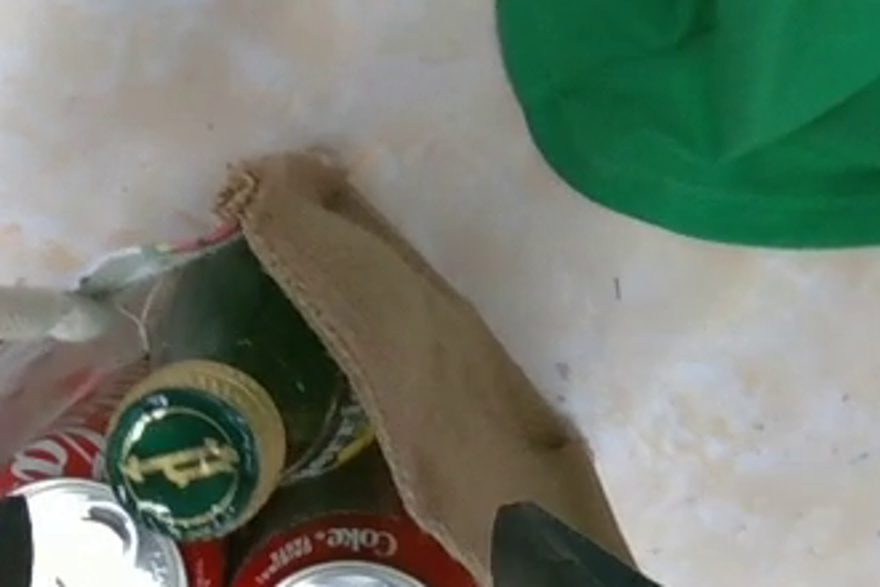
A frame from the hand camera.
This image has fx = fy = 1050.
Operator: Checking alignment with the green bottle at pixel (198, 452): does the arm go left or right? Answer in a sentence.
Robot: Pretty sure it's left.
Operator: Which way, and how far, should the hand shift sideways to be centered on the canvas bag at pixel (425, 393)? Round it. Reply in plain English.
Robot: For the canvas bag at pixel (425, 393): 3 cm to the right.
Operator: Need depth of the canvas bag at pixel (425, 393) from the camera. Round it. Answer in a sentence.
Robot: It's about 23 cm away.
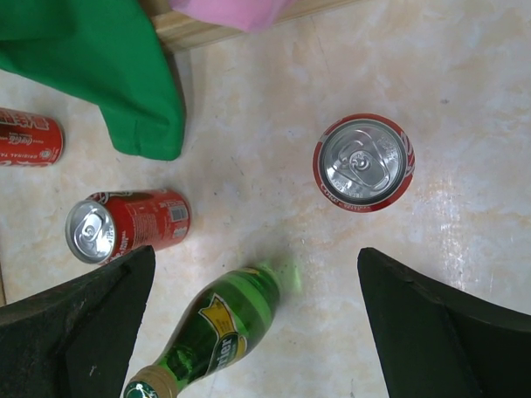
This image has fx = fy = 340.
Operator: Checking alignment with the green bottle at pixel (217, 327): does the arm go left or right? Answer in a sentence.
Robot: Pretty sure it's left.
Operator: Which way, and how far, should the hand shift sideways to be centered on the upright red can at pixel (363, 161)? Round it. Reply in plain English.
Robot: For the upright red can at pixel (363, 161): 6 cm to the right.
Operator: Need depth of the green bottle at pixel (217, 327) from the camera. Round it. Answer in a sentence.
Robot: It's about 24 cm away.
